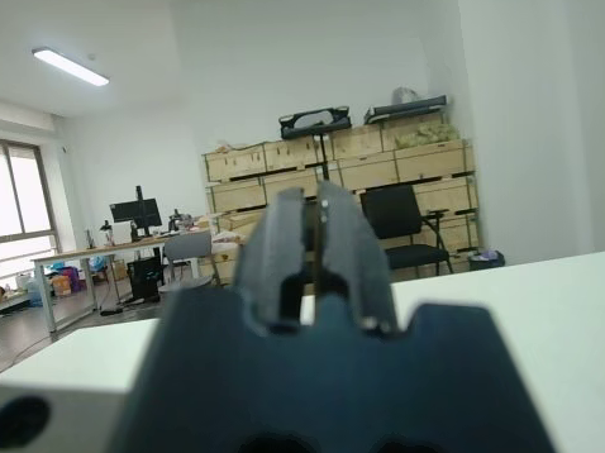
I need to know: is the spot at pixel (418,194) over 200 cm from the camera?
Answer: Yes.
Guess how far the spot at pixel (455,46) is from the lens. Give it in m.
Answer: 2.956 m.
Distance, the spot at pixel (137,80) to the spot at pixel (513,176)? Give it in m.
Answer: 4.348 m.
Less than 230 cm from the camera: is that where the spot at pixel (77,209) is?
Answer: No.
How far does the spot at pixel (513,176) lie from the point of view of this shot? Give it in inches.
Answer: 114.1 in.
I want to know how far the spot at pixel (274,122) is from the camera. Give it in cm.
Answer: 366.3 cm.
